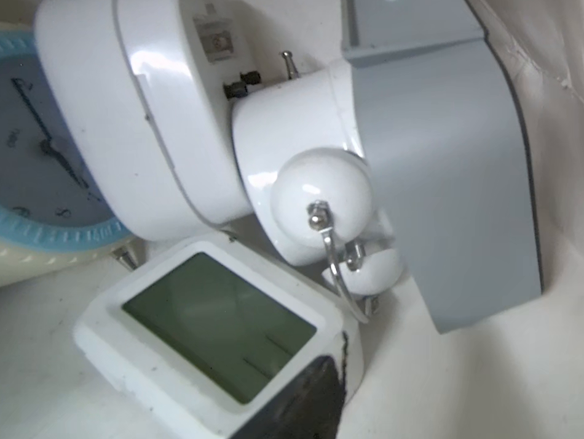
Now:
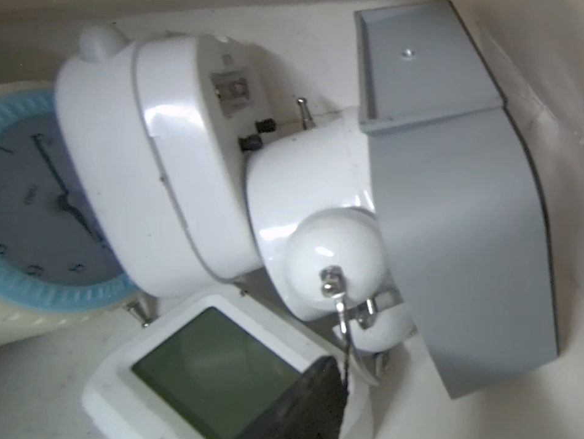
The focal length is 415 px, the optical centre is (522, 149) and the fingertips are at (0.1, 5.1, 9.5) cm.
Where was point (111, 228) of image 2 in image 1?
[97, 167]
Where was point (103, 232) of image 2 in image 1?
[89, 173]
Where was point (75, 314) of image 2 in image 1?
[65, 254]
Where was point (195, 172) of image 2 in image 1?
[180, 113]
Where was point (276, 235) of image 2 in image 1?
[264, 181]
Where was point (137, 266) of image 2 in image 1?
[125, 207]
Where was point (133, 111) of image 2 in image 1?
[116, 48]
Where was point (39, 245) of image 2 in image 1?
[24, 188]
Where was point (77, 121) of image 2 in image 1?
[58, 58]
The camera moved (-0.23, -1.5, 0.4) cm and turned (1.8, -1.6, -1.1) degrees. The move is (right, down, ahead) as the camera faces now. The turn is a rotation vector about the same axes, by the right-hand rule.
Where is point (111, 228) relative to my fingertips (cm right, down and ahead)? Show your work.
In image 1: (97, 167)
Lens distortion: small, but non-square pixels can throw off triangulation
Estimated depth ≈ 12.5 cm
Right of the camera ≈ -12.4 cm
Down from the camera ≈ 2.2 cm
From the fingertips = (right, down, depth) − fingertips = (-12.4, 2.2, 12.5) − (0.1, 5.1, 9.5) = (-12.5, -2.9, 3.0) cm
Is that point where the fingertips would close? no
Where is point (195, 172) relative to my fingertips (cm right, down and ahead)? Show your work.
In image 1: (180, 113)
Lens distortion: small, but non-square pixels can throw off triangulation
Estimated depth ≈ 12.7 cm
Right of the camera = (x − centre x) × depth / focal length = (195 − 522) × 12.7 / 415 = -10.0 cm
Down from the camera = (y − centre y) × depth / focal length = (172 − 149) × 12.7 / 415 = 0.7 cm
From the fingertips = (right, down, depth) − fingertips = (-10.0, 0.7, 12.7) − (0.1, 5.1, 9.5) = (-10.1, -4.4, 3.2) cm
Is that point where the fingertips would close? no
